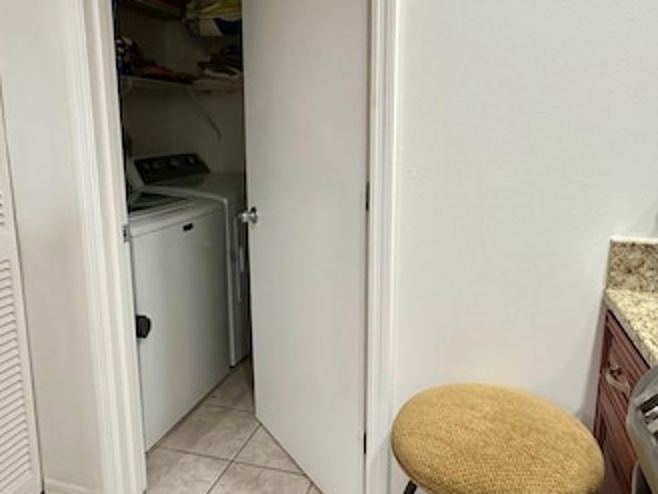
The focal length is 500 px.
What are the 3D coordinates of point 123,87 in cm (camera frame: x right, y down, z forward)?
(-87, -69, 212)

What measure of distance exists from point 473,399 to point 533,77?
2.48ft

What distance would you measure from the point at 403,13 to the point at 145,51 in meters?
1.93

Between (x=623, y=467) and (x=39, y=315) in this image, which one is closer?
(x=623, y=467)

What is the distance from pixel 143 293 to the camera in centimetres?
186

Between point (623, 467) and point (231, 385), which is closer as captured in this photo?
point (623, 467)

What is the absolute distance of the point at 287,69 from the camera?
156 centimetres

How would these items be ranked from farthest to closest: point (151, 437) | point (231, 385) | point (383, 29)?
point (231, 385) > point (151, 437) > point (383, 29)

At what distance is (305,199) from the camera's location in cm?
159

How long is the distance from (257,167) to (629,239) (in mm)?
1217

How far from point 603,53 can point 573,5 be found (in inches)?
5.0

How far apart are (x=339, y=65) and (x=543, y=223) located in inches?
27.2

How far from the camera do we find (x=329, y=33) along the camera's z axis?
137 centimetres

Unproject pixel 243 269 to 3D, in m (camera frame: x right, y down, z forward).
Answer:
(-0.43, 0.10, 2.57)

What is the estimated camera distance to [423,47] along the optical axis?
45.1 inches

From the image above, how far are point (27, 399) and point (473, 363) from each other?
1.44 meters

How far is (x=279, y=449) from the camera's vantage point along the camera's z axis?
2.07 metres

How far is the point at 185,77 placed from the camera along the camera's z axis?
2428mm

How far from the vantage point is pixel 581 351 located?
1.21 meters

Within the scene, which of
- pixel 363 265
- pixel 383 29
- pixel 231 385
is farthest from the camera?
pixel 231 385

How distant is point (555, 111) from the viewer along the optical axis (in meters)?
1.10

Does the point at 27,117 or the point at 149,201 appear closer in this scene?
the point at 27,117

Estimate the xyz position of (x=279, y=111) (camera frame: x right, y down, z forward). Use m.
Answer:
(-0.16, -0.46, 1.64)
